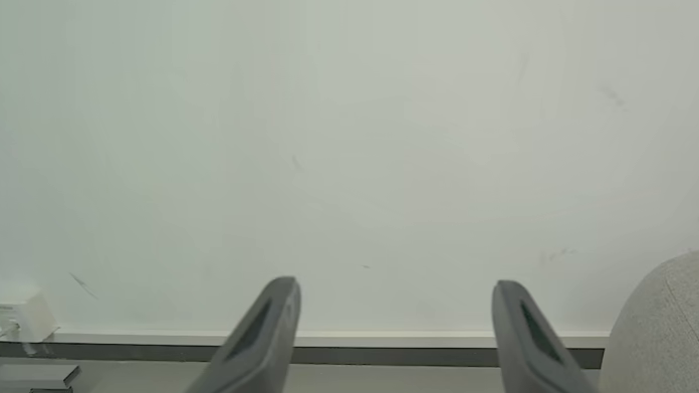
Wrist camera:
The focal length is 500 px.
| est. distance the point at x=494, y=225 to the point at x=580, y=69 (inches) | 9.2 |
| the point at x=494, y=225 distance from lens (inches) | 27.5 |
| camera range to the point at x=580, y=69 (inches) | 23.5 |
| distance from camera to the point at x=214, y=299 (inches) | 34.8 |
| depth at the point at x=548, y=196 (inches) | 26.1 |
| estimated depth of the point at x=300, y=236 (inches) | 31.1 |
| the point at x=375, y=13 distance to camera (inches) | 25.2 |
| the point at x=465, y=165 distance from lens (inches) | 26.7 |
